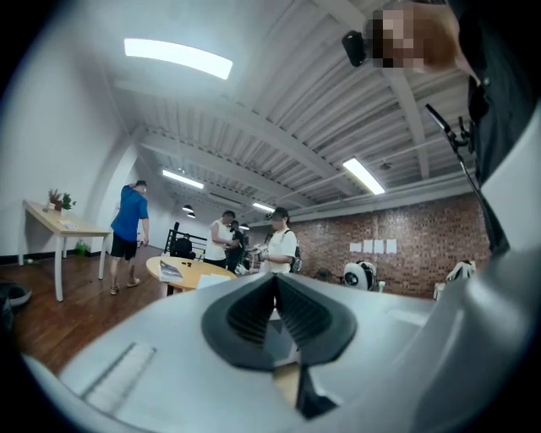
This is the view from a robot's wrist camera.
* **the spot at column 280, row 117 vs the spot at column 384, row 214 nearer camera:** The spot at column 280, row 117
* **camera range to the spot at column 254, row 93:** 1.31 metres
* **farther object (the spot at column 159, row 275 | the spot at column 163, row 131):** The spot at column 163, row 131
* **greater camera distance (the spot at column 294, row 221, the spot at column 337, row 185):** The spot at column 294, row 221
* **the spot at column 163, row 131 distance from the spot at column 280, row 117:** 2.48 metres
